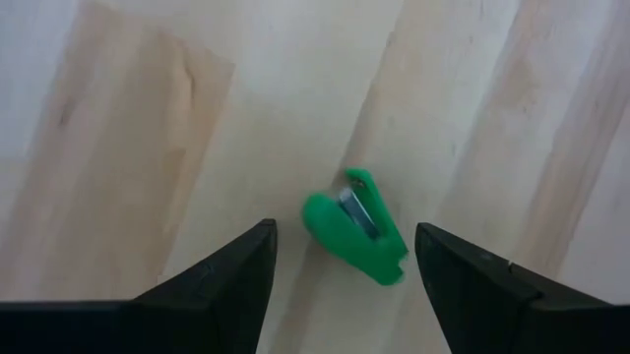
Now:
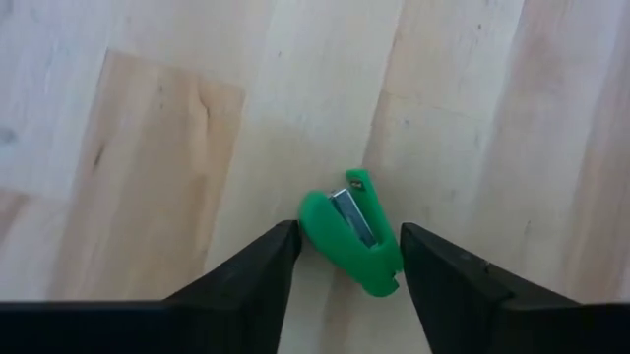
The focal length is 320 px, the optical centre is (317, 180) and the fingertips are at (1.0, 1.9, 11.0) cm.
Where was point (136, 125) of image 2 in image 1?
[111, 86]
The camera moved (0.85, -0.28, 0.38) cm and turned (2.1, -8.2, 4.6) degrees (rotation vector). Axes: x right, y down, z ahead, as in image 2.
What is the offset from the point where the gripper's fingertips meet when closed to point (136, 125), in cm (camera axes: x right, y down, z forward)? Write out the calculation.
Match in image 1: (111, 86)
Lens distortion: small
Corrected for the turn = (111, 86) rotated by (-2.1, 8.2, -4.6) degrees = (166, 119)
Shift in x = 166 - 136 = 30 px
Pixels from centre = 166 - 317 = -151 px
Depth = (focal length · move right - pixels from centre · move ahead) / shift = (320 · 0.85 - (-151) · 0.38) / 30 = (272 - (-57.38)) / 30 = 329.38 / 30 = 11.0 cm
Right of the camera = (x - centre x) · depth / focal length = (136 - 317) · 11.0 / 320 = -6.2 cm
Down from the camera = (y - centre y) · depth / focal length = (125 - 180) · 11.0 / 320 = -1.9 cm
Offset = (right, down, depth) - fingertips = (-6.2, -1.9, 11.0) - (1.0, 1.9, 11.0) = (-7.2, -3.8, 0.0) cm
Between the fingers? no
